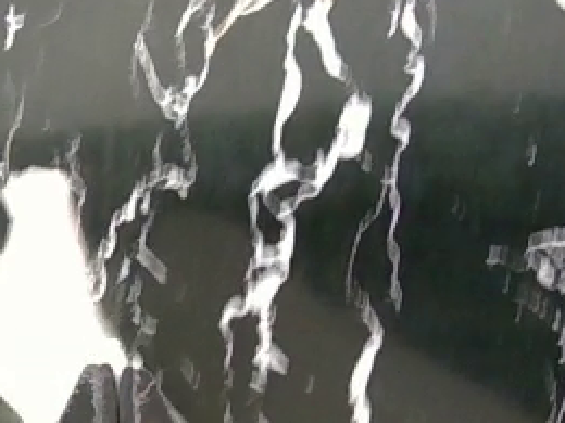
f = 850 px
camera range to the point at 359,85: 33.9 cm
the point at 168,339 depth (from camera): 34.7 cm
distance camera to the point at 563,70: 32.4 cm
